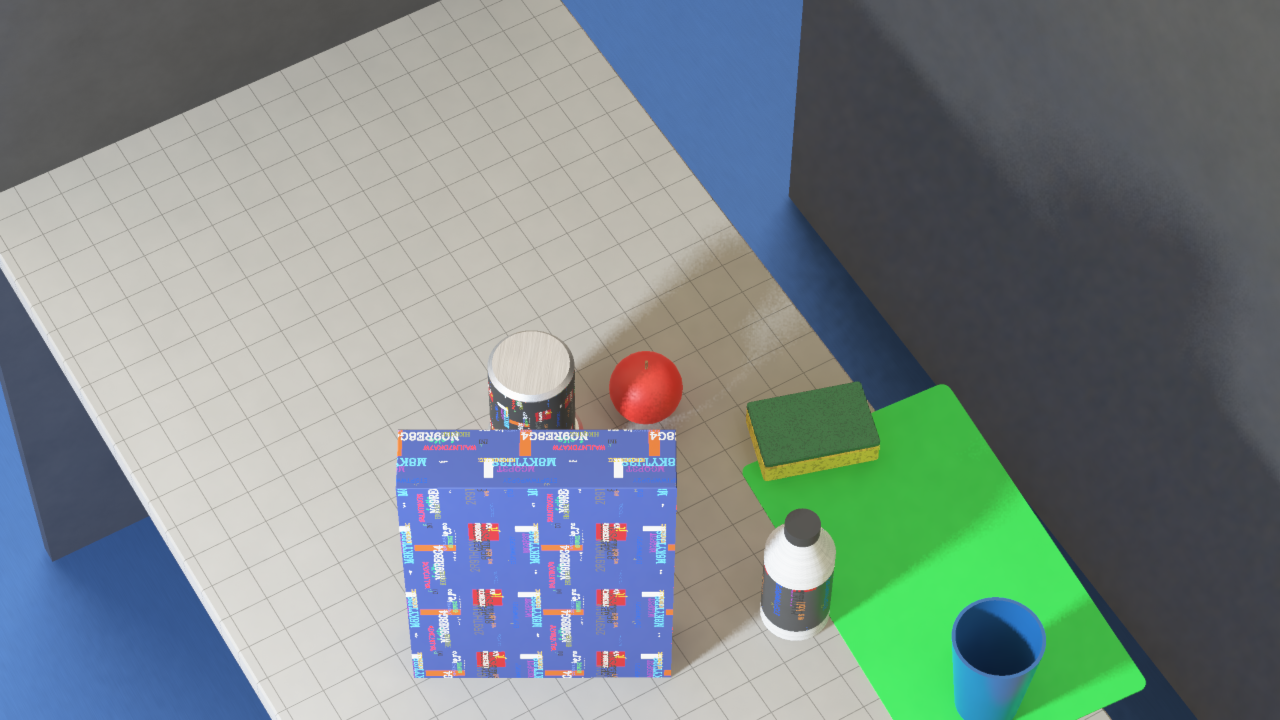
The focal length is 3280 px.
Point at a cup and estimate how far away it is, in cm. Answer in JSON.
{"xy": [994, 657], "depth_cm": 275.2}
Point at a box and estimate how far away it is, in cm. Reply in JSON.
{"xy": [538, 552], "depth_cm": 260.4}
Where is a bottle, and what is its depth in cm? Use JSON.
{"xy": [797, 577], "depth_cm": 271.0}
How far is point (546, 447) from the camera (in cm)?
254.9
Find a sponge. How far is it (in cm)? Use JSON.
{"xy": [812, 431], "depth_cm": 288.0}
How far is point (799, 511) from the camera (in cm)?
270.0
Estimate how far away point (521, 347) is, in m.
2.788
